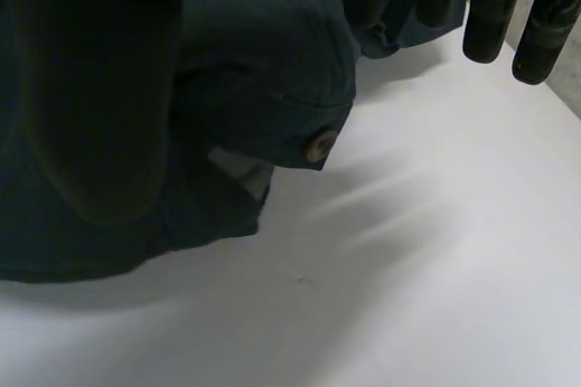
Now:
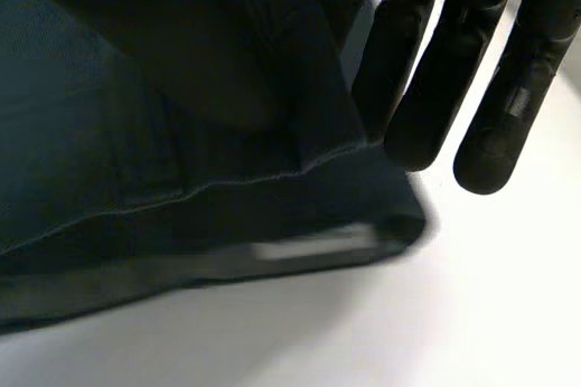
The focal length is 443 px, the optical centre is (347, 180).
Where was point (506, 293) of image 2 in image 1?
[531, 341]
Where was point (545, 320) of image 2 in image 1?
[577, 373]
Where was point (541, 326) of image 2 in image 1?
[572, 379]
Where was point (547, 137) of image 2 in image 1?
[565, 175]
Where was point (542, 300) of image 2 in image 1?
[572, 350]
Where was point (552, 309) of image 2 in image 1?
out of view
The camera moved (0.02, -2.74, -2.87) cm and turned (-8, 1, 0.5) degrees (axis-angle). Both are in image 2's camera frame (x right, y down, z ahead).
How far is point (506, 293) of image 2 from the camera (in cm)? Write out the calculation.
In image 1: (531, 341)
Lens distortion: small
Corrected for the turn = (531, 341) rotated by (8, -1, -0.5) degrees = (516, 272)
Disparity in y = 272 − 293 = -21 px
Pixels from centre = 272 − 180 = 92 px
Depth = (focal length × move down − pixels from centre × move ahead) / disparity = (443 × (-2.74) − 92 × (-2.87)) / (-21) = (-1213.82 − (-264.04)) / (-21) = -949.78 / (-21) = 45.2 cm
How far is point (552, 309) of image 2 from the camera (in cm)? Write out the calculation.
In image 1: out of view, so can't triangulate
Depth ≈ 46.4 cm
